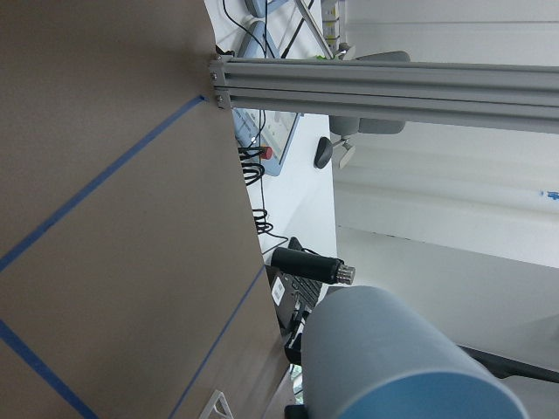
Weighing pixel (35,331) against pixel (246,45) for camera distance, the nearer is pixel (35,331).
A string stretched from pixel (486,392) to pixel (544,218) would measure 98.5 inches.
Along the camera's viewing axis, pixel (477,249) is 86.3 inches out.
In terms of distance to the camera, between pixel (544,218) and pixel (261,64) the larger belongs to pixel (544,218).
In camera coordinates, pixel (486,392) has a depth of 7.2 inches.
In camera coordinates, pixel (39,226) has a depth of 14.3 inches.
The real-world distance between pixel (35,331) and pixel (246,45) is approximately 24.0 inches.
